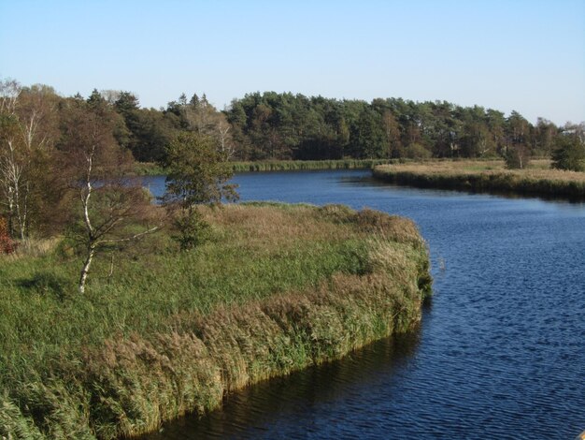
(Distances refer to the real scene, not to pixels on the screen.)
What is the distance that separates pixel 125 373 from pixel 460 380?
900 centimetres

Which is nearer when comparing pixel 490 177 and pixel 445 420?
pixel 445 420

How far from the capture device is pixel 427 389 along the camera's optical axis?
16.8 metres

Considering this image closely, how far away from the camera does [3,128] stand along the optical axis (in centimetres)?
3447

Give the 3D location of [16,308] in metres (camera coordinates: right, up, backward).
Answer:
(-9.07, -2.90, -20.58)

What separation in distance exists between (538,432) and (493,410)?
137 cm

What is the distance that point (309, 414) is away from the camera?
50.9 ft

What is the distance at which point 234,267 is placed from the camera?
26.0 m

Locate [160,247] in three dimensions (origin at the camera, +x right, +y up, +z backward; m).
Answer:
(-6.39, -1.33, -30.31)

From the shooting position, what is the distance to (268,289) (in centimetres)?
2241

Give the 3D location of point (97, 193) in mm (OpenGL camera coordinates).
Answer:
(-7431, 1016, -23906)

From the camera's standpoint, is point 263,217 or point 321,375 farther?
point 263,217

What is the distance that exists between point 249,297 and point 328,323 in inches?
135

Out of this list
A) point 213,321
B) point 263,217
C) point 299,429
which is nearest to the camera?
point 299,429

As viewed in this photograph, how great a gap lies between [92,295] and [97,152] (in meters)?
5.12

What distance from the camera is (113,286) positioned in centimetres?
2320

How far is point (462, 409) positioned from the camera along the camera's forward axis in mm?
15586

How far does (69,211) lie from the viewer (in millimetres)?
26328

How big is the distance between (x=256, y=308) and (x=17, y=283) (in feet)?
33.5

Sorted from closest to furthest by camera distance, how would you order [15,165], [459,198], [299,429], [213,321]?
[299,429]
[213,321]
[15,165]
[459,198]

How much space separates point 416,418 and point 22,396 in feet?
29.7

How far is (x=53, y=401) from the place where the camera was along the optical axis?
13.6 metres

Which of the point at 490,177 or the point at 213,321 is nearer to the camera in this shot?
the point at 213,321
